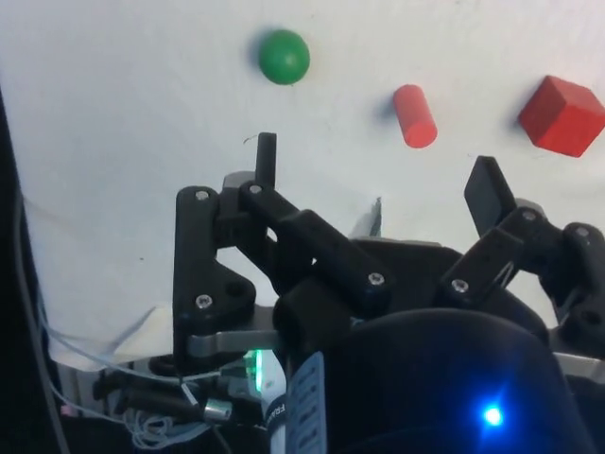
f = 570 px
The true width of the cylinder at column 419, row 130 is 0.026 metres.
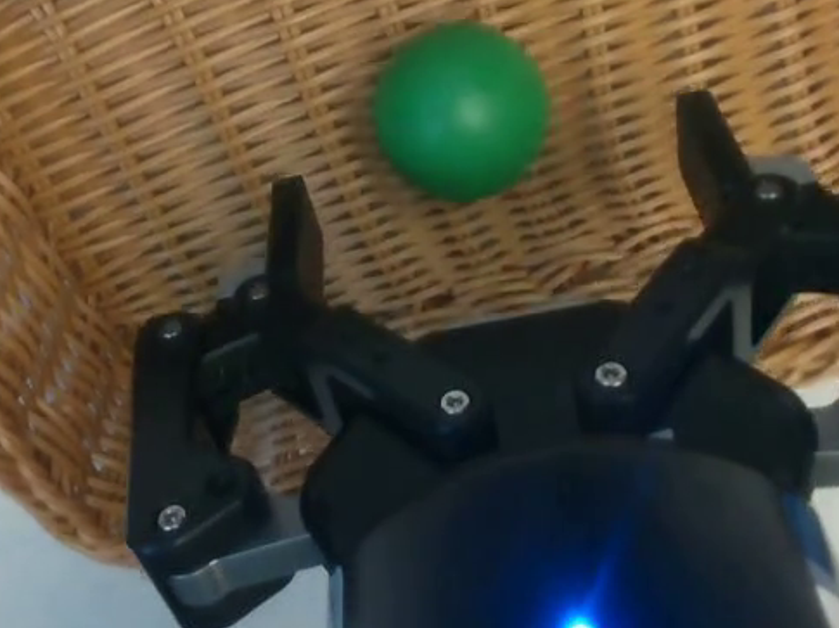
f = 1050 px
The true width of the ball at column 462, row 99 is 0.044 metres.
